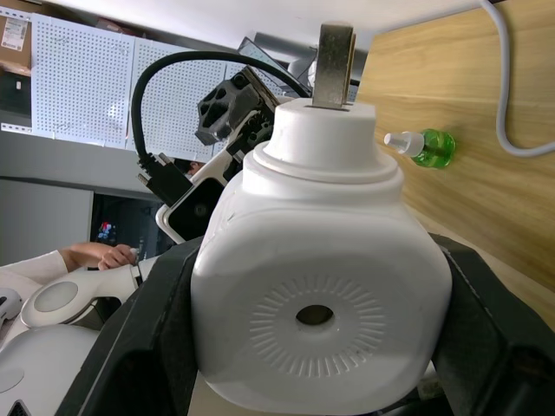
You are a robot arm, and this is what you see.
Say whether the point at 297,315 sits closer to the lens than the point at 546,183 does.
yep
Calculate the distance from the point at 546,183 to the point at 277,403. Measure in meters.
about 0.316 m
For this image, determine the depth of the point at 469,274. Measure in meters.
about 0.070 m
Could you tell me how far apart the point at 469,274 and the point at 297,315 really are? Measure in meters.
about 0.038 m
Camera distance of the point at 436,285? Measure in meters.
about 0.069 m
